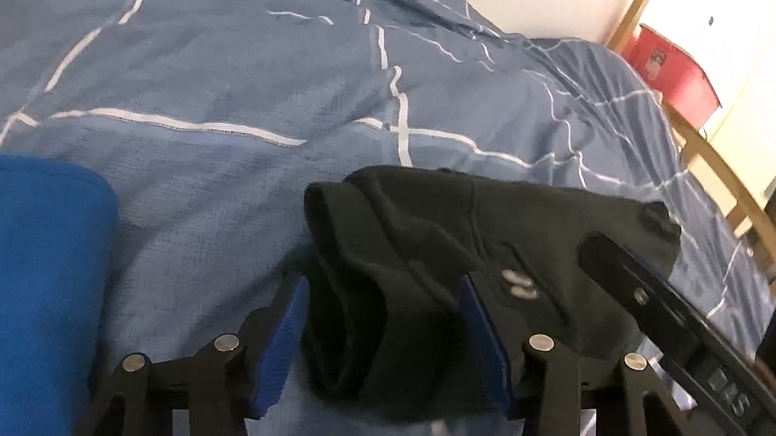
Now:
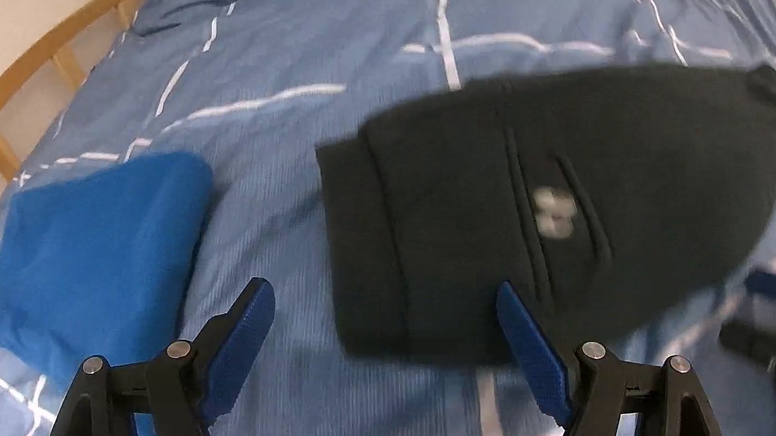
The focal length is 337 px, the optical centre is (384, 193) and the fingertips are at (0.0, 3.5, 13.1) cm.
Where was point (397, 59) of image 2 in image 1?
[353, 129]
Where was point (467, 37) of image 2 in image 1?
[423, 125]
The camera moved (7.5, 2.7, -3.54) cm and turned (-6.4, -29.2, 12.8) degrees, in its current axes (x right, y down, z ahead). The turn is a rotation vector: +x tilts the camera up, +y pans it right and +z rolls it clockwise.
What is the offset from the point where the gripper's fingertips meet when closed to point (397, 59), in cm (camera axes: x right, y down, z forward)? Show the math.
In image 1: (353, 129)
Lens distortion: small
Corrected for the turn = (353, 129) rotated by (6.4, 29.2, -12.8) degrees = (513, 70)
Parallax in x = 513 - 397 = 116 px
Pixels from centre = 513 - 384 = 129 px
Depth = (focal length · move right - pixels from centre · move ahead) / parallax = (337 · 7.5 - 129 · (-3.54)) / 116 = (2527.5 - (-456.66)) / 116 = 2984.16 / 116 = 25.7 cm
Right of the camera ≈ 1.1 cm
Down from the camera ≈ -10.8 cm
Offset = (right, down, depth) - fingertips = (1.1, -10.8, 25.7) - (0.0, 3.5, 13.1) = (1.1, -14.3, 12.6) cm
Between the fingers? no
